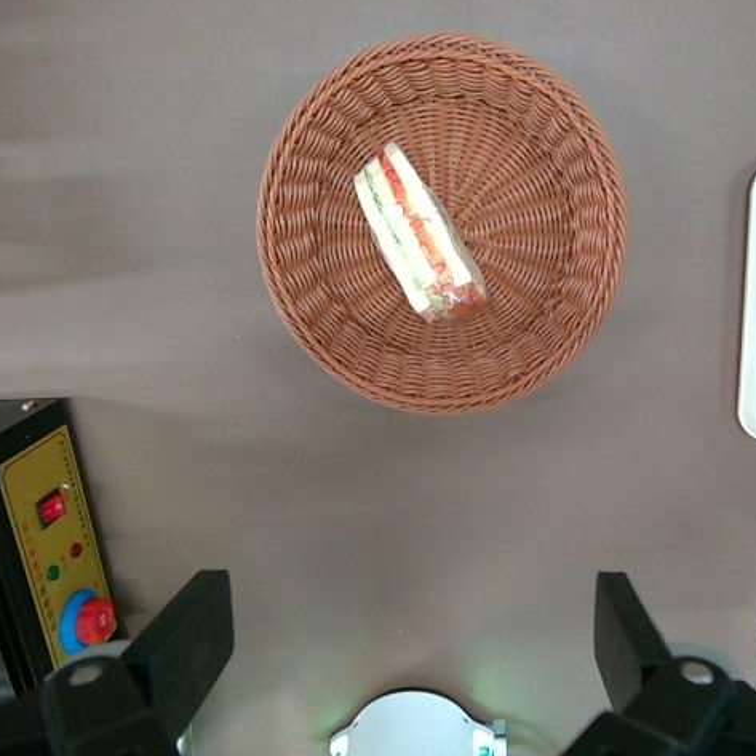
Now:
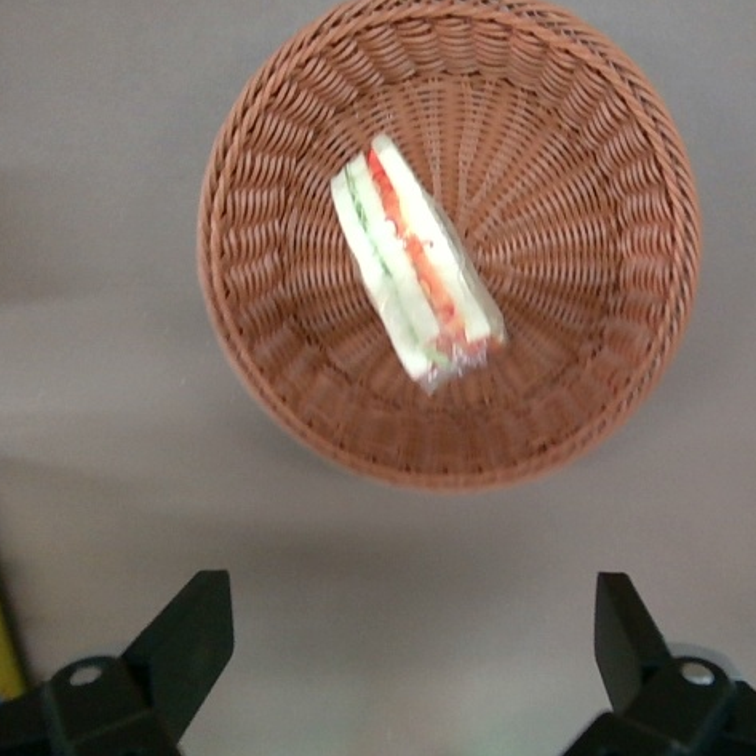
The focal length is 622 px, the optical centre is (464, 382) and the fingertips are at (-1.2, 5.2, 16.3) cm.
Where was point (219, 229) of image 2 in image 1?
[273, 213]
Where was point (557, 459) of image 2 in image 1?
[526, 386]
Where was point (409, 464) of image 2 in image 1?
[415, 391]
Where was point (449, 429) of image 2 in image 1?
[445, 366]
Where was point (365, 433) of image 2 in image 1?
[381, 369]
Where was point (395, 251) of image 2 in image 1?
[403, 226]
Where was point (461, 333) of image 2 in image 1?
[451, 280]
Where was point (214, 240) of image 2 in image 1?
[269, 221]
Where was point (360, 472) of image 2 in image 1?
[377, 398]
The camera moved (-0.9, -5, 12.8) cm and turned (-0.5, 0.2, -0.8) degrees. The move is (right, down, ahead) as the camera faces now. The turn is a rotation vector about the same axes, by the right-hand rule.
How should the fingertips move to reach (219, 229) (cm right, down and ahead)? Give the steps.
Match in image 1: (273, 213)
Lens distortion: small
Corrected for the turn = (273, 213) rotated by (0.5, -0.2, 0.8) degrees = (273, 204)
Disparity in x = 273 - 219 = 54 px
Pixels from centre = 273 - 464 = -191 px
Depth = (focal length × move right - pixels from centre × move ahead) / disparity = (622 × (-0.9) - (-191) × 12.8) / 54 = (-559.8 - (-2444.8)) / 54 = 1885 / 54 = 34.9 cm
Right of the camera = (x - centre x) × depth / focal length = (219 - 464) × 34.9 / 622 = -13.7 cm
Down from the camera = (y - centre y) × depth / focal length = (229 - 382) × 34.9 / 622 = -8.6 cm
From the fingertips = (right, down, depth) - fingertips = (-13.7, -8.6, 34.9) - (-1.2, 5.2, 16.3) = (-12.5, -13.8, 18.6) cm
Between the fingers? no
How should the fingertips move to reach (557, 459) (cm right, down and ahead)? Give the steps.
Match in image 1: (526, 386)
Lens distortion: small
Corrected for the turn = (526, 386) rotated by (0.5, -0.2, 0.8) degrees = (524, 381)
Disparity in y = 381 - 459 = -78 px
Pixels from centre = 381 - 382 = -1 px
Depth = (focal length × move down - pixels from centre × move ahead) / disparity = (622 × (-5) - (-1) × 12.8) / (-78) = (-3110 - (-12.8)) / (-78) = -3097.2 / (-78) = 39.7 cm
Right of the camera = (x - centre x) × depth / focal length = (557 - 464) × 39.7 / 622 = 5.9 cm
Down from the camera = (y - centre y) × depth / focal length = (459 - 382) × 39.7 / 622 = 4.9 cm
From the fingertips = (right, down, depth) - fingertips = (5.9, 4.9, 39.7) - (-1.2, 5.2, 16.3) = (7.1, -0.3, 23.4) cm
Between the fingers? no
